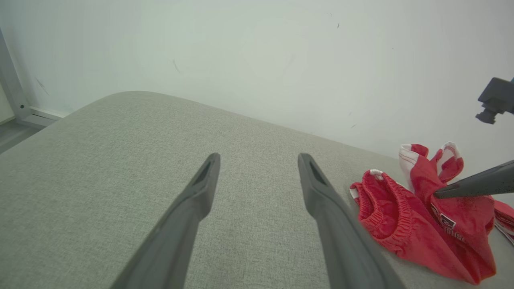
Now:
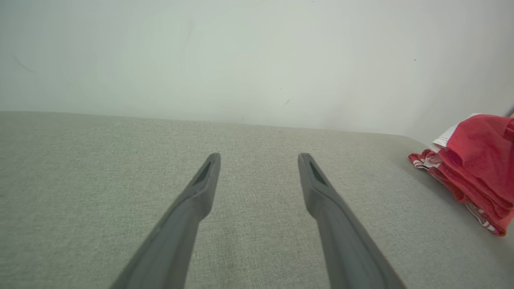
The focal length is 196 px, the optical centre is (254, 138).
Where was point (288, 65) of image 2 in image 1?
[362, 94]
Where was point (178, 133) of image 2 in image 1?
[272, 130]
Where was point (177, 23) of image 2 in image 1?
[282, 53]
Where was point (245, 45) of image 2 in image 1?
[329, 74]
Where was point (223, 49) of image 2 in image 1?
[310, 75]
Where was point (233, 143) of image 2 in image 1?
[310, 144]
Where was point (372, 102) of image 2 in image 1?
[439, 141]
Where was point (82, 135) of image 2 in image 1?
[217, 118]
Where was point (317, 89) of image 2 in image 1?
[384, 118]
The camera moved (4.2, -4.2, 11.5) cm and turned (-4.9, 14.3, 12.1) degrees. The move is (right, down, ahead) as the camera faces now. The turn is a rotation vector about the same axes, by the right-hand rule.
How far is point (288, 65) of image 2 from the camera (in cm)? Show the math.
Match in image 1: (362, 94)
Lens distortion: small
With the camera's turn undone = (362, 94) rotated by (4.9, -14.3, -12.1) degrees = (295, 65)
Shift in x = 295 − 288 = 7 px, too small to triangulate
Depth ≈ 47.6 cm
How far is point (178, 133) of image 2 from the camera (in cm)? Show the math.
Match in image 1: (272, 130)
Lens distortion: small
With the camera's turn undone = (272, 130) rotated by (4.9, -14.3, -12.1) degrees = (219, 115)
Shift in x = 219 − 178 = 41 px
Pixels from centre = 219 − 254 = -35 px
Depth = (focal length × move right − pixels from centre × move ahead) / shift = (196 × 4.2 − (-35) × 11.5) / 41 = (823.2 − (-402.5)) / 41 = 1225.7 / 41 = 29.9 cm
